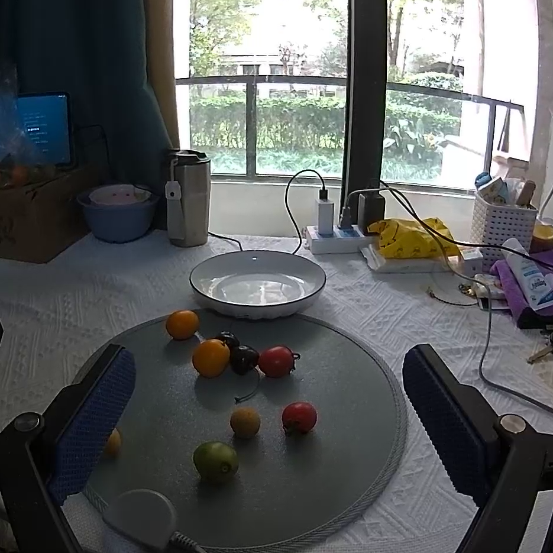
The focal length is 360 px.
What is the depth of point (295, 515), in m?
0.20
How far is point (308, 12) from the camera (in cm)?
143.4
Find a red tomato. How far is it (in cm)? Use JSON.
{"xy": [275, 361], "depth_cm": 32.7}
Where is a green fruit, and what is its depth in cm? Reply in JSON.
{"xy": [216, 460], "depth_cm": 21.5}
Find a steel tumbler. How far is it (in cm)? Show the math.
Pixel: (188, 199)
Endpoints: (184, 247), (189, 149)
Apparent span = √((189 − 184)² + (247 − 149)²) = 98 px
Real span ≈ 17.1 cm
Distance = focal length × real span / apparent span = 360 × 17.1 / 98 = 62.8 cm
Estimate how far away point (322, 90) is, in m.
1.93
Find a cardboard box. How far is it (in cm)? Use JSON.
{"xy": [19, 219], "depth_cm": 51.0}
